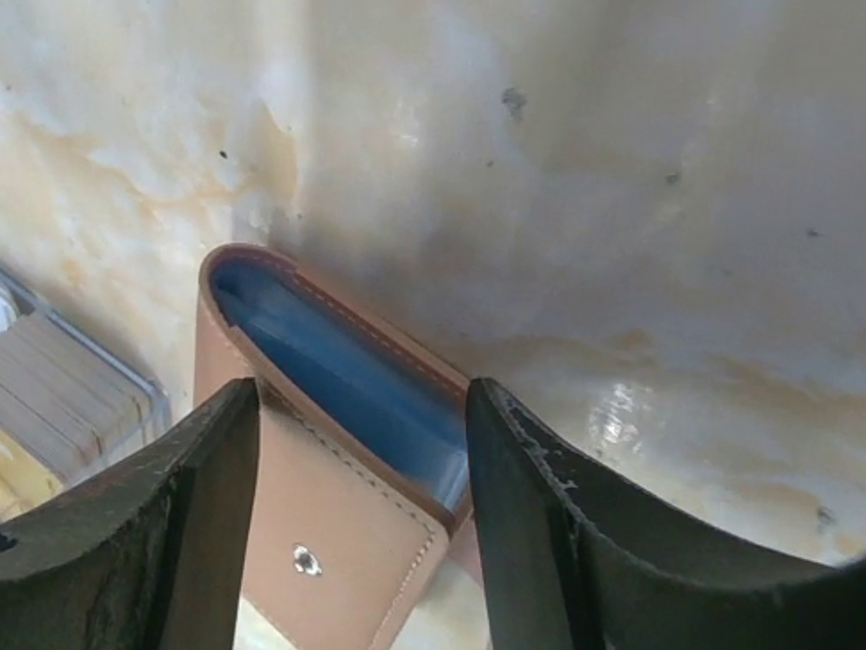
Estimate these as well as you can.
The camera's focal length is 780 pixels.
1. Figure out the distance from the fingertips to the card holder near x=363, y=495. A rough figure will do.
2 centimetres
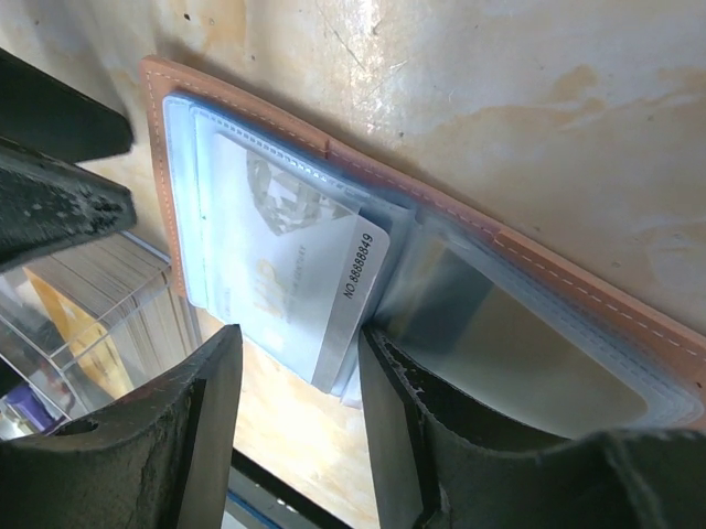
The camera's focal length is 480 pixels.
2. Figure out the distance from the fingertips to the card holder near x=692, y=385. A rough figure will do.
10 centimetres
